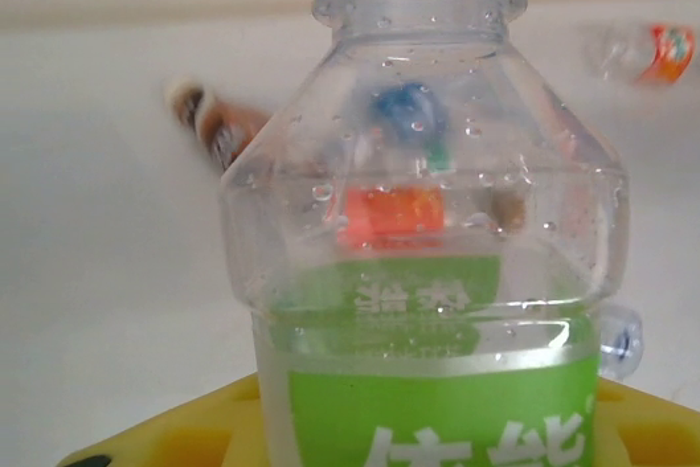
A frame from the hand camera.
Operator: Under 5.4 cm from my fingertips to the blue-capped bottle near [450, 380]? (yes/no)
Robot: yes
